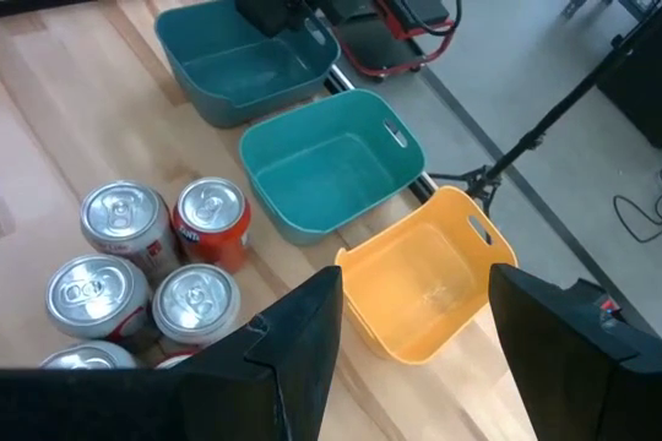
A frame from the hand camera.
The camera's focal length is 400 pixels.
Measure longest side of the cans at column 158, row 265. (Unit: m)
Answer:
approximately 0.095 m
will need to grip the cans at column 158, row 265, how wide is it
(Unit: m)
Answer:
approximately 0.059 m
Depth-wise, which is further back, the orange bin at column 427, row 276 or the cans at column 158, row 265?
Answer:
the orange bin
